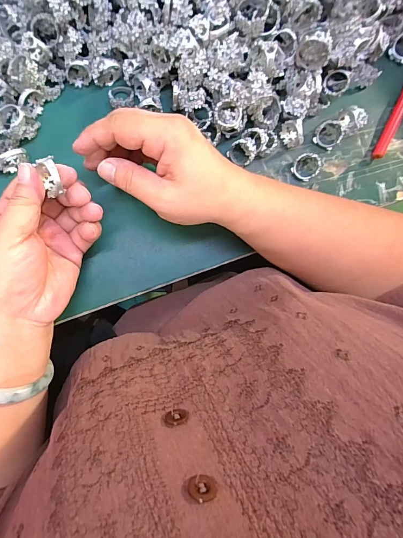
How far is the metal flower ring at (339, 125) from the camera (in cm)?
28.6
